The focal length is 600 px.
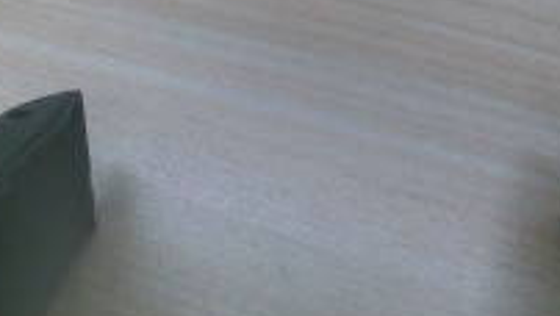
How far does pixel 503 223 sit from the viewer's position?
10.2 centimetres

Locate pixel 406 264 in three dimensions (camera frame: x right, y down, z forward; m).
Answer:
(0.020, 0.017, 0.100)

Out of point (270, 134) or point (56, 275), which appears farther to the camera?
point (270, 134)

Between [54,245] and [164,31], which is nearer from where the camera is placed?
[54,245]

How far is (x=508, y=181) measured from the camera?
0.345 feet

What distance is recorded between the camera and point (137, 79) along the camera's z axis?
0.374ft

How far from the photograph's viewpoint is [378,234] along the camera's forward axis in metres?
0.102

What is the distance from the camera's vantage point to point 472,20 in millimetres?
118

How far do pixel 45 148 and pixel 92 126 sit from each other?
0.037 m

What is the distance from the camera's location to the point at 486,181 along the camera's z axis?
105 millimetres

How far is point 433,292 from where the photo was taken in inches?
3.86

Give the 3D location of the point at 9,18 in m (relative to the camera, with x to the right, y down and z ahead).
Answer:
(-0.055, -0.028, 0.119)

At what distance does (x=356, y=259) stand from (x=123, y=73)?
5.5cm

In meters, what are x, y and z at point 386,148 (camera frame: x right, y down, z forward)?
(0.019, -0.002, 0.108)

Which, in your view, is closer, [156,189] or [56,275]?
[56,275]

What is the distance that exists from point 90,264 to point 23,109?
0.104 feet

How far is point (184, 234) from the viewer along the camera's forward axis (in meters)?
0.103

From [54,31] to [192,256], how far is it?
54 mm

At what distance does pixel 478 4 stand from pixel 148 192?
75 mm

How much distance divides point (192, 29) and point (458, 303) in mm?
69

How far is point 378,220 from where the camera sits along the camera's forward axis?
0.337 feet
